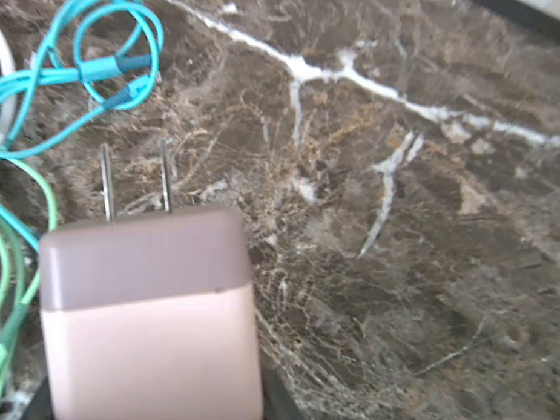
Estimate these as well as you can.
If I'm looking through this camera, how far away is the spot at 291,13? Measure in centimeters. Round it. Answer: 25 centimeters.
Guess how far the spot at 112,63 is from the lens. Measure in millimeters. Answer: 195 millimeters.
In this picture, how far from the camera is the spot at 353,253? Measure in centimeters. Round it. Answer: 22 centimeters.
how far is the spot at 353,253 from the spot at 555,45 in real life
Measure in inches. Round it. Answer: 6 inches.
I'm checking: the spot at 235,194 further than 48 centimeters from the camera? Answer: No.
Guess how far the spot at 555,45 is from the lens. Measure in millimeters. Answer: 271 millimeters.
